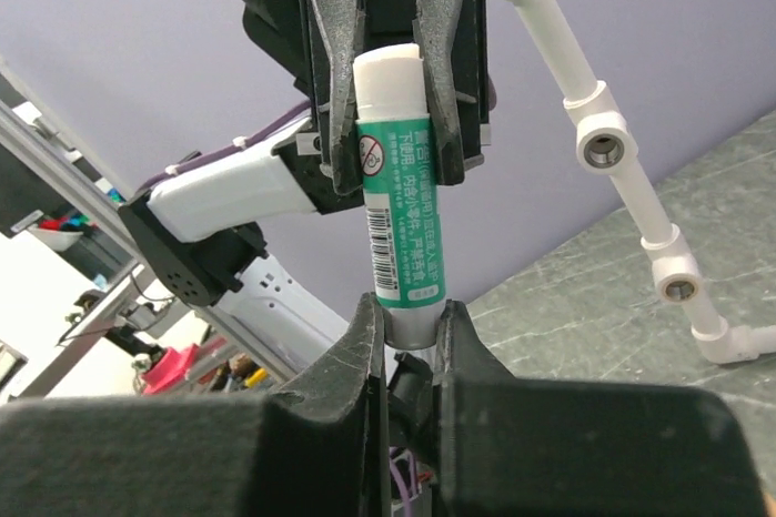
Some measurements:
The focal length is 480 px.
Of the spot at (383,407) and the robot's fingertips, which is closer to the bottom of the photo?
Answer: the spot at (383,407)
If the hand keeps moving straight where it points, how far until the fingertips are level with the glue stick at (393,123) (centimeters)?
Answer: 1.4 centimeters
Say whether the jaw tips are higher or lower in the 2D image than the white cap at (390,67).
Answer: lower
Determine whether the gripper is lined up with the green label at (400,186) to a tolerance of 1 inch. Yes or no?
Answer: no
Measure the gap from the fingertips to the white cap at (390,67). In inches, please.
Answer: 2.8 inches
